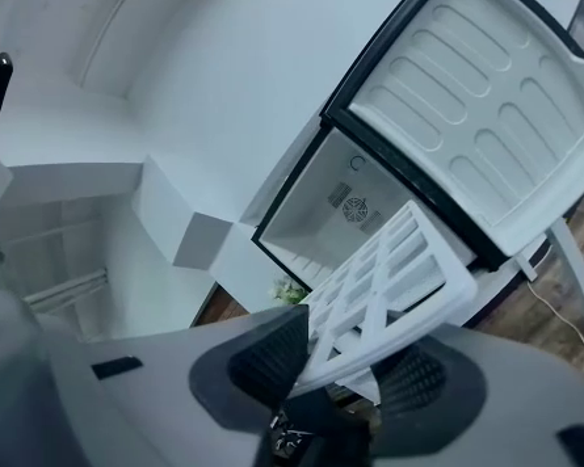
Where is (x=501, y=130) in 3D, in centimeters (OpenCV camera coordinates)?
(30.3, -15.0, 16.5)

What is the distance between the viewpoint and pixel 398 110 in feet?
0.793

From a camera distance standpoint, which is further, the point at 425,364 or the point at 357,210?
the point at 357,210

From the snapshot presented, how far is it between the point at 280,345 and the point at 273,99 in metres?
0.948

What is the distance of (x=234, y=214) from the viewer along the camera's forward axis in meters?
1.035

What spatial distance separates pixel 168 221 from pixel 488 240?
1.234m

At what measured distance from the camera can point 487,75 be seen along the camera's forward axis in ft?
0.470

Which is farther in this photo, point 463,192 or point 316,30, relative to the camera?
point 316,30

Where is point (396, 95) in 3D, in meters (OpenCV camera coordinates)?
(0.153, -0.214, 0.231)

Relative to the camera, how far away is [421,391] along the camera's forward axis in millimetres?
58

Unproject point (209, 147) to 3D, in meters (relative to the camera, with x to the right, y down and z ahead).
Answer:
(-0.445, -0.435, 0.974)

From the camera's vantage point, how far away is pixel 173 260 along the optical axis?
40.70 inches

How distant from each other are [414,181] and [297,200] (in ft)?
1.013

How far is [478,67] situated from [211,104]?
3.631ft

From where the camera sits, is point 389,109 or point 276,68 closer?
point 389,109

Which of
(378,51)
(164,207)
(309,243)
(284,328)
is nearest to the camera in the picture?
(284,328)

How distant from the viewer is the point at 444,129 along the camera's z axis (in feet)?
0.709

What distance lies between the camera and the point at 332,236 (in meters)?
0.671

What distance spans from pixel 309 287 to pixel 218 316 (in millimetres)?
1300

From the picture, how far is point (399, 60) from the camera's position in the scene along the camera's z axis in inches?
8.04

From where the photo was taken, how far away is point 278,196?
0.474 m

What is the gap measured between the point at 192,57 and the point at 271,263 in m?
1.249

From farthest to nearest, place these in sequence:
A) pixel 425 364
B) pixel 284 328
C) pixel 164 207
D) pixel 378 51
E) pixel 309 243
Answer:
pixel 164 207, pixel 309 243, pixel 378 51, pixel 284 328, pixel 425 364
